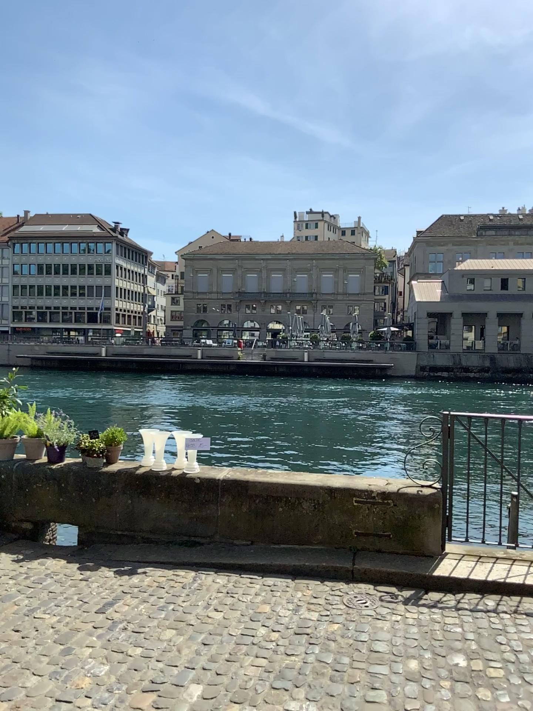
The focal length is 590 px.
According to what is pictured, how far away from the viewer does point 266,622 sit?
3.32 metres

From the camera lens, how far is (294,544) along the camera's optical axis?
451 cm

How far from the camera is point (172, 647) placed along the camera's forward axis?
304 centimetres

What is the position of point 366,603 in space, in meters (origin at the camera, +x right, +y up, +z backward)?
(0.60, -1.51, -3.59)

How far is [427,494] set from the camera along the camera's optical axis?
14.4ft

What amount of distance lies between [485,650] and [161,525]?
2.62m

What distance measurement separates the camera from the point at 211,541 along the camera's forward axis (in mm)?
4652

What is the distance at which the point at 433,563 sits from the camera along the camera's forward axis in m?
4.23

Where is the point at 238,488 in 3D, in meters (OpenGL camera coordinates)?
(-0.23, -1.06, -4.65)

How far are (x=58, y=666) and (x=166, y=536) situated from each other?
1935mm

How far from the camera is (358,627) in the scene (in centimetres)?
326

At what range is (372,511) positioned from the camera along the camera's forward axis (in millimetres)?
4426

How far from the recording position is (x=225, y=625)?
10.8ft

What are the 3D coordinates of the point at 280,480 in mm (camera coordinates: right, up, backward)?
(99, -989, -4605)
